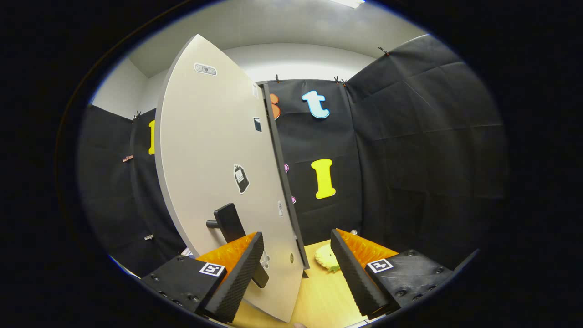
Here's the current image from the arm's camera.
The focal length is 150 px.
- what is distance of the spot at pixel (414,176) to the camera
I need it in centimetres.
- 70.2 cm.
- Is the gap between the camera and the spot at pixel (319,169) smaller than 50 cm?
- No.
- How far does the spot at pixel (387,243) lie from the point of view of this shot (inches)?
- 36.0 in.
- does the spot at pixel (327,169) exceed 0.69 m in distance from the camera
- Yes.
